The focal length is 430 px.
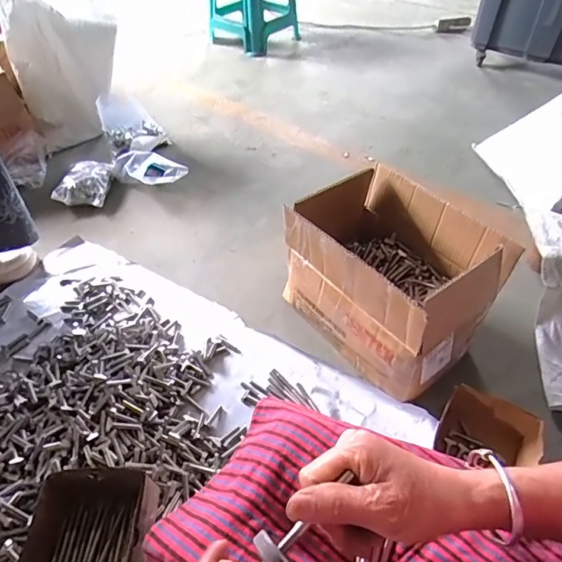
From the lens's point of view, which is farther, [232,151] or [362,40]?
[362,40]

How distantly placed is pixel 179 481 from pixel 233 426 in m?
0.141

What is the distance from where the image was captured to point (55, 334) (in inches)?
36.93

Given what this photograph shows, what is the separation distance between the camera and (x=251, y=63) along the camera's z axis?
196.1 centimetres

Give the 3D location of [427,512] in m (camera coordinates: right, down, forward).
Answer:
(0.090, 0.142, 0.266)

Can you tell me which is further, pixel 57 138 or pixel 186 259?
pixel 57 138

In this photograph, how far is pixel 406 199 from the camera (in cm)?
86.6

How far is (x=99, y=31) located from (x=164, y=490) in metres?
1.263

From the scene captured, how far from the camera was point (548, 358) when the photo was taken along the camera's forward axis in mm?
859

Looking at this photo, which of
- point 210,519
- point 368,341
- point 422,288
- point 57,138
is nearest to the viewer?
point 210,519

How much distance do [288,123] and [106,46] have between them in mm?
609

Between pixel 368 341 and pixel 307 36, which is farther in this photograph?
pixel 307 36

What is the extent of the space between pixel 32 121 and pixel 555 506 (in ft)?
5.151

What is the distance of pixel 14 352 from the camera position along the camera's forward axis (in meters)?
0.910

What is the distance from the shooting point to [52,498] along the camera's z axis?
561 millimetres

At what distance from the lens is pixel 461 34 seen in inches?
82.60

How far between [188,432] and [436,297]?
475 mm

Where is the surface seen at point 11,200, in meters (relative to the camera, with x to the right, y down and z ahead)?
(-0.547, -0.163, 0.882)

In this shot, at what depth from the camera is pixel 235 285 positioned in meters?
1.040

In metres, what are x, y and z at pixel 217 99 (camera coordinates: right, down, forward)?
(-0.245, -0.700, 1.675)

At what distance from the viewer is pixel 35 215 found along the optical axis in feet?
4.037

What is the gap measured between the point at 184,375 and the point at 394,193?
1.818 feet

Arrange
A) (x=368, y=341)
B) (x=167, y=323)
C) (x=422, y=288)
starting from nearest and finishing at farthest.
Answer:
(x=368, y=341) < (x=422, y=288) < (x=167, y=323)
